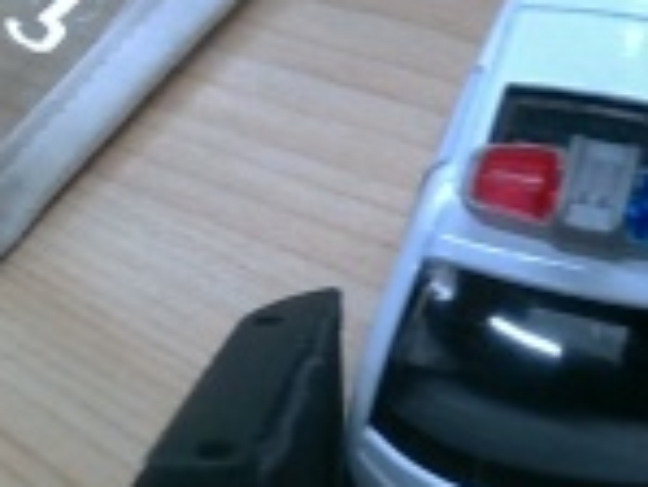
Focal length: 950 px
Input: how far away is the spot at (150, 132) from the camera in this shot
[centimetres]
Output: 14.5 cm
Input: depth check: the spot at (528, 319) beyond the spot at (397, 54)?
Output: nope
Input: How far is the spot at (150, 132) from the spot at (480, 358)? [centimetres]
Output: 8.2 cm
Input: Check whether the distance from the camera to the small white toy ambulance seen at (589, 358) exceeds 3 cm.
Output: yep
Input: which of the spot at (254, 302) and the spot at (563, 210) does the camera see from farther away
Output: the spot at (254, 302)
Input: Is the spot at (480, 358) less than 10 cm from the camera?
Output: yep
